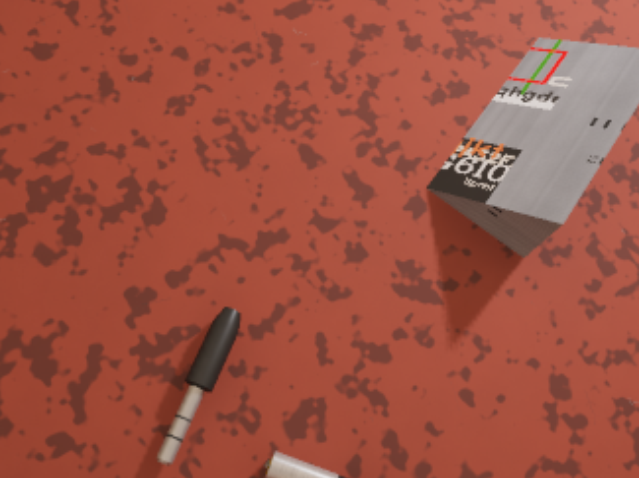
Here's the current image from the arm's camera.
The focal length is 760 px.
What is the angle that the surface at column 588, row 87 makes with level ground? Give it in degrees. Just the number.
37

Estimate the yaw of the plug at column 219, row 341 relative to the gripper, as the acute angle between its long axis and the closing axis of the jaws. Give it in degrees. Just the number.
69

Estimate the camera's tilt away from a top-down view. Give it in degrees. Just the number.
22

